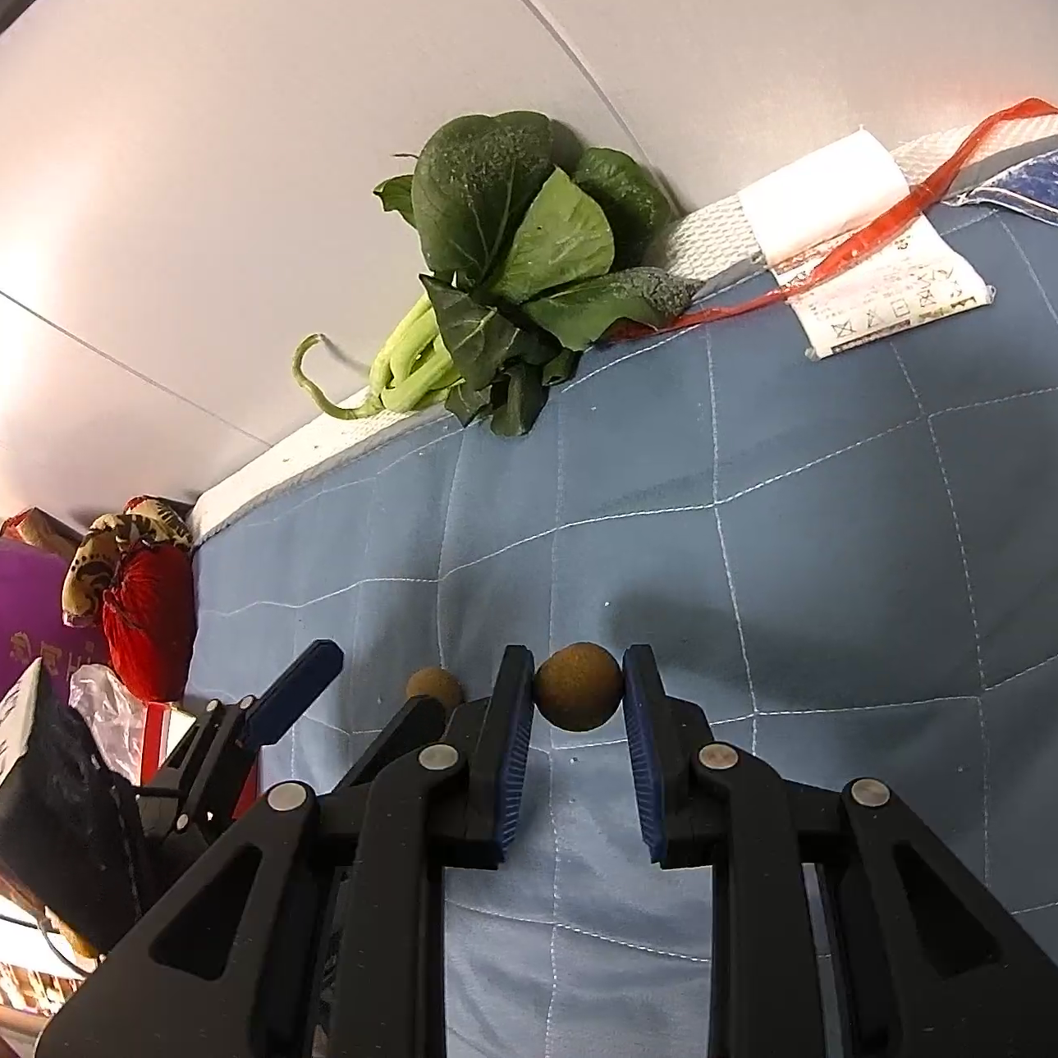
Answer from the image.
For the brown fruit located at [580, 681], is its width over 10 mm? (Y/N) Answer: Y
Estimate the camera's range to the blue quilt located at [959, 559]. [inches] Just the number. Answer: 4.1
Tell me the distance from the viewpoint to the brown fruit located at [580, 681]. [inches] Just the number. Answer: 4.5
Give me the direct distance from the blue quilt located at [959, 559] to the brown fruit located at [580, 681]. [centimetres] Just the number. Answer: 10.4
